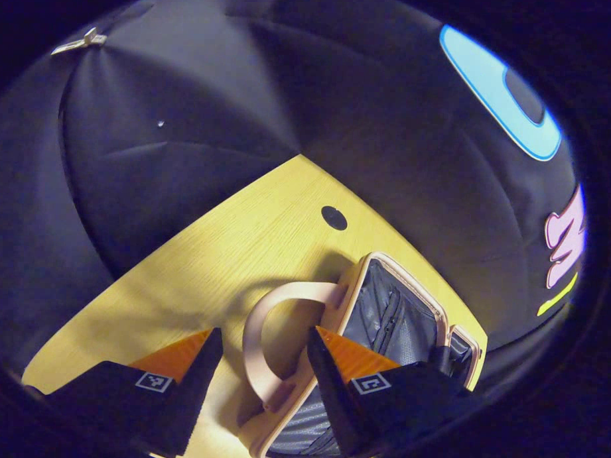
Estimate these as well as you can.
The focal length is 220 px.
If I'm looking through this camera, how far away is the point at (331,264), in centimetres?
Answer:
29.9 centimetres
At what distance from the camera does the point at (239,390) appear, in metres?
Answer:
0.144 metres
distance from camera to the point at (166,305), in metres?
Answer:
0.159 metres
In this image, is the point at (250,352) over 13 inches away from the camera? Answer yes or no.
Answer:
No
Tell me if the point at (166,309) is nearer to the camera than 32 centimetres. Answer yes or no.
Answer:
Yes
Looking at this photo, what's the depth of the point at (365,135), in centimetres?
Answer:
30.7 centimetres
